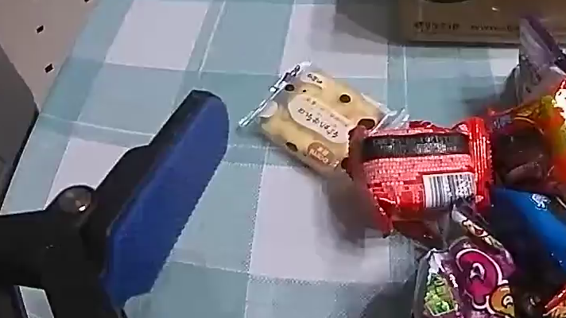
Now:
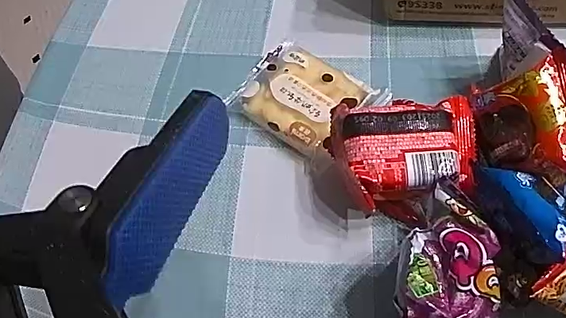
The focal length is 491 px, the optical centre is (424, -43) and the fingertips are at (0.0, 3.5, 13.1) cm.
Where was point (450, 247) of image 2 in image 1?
[466, 268]
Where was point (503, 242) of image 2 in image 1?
[518, 263]
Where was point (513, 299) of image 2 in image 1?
[527, 316]
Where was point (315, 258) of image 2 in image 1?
[332, 276]
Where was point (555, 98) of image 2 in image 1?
out of view
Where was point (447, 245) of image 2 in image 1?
[463, 265]
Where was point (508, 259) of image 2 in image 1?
[523, 279]
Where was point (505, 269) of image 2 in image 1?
[519, 287]
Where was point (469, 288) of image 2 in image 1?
[484, 307]
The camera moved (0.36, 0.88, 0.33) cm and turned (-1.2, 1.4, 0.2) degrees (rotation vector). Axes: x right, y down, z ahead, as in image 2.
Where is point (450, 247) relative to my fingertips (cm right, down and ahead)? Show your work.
In image 1: (466, 268)
Lens distortion: too large to triangulate
Estimated depth ≈ 21.6 cm
Right of the camera ≈ 1.3 cm
Down from the camera ≈ 14.7 cm
Offset = (right, down, depth) - fingertips = (1.3, 14.7, 21.6) - (0.0, 3.5, 13.1) = (1.3, 11.2, 8.5) cm
Would closing now pinch that exact spot? no
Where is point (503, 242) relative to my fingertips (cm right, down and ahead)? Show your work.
In image 1: (518, 263)
Lens distortion: too large to triangulate
Estimated depth ≈ 23.3 cm
Right of the camera ≈ 4.4 cm
Down from the camera ≈ 15.7 cm
Offset = (right, down, depth) - fingertips = (4.4, 15.7, 23.3) - (0.0, 3.5, 13.1) = (4.4, 12.2, 10.2) cm
Would closing now pinch that exact spot? no
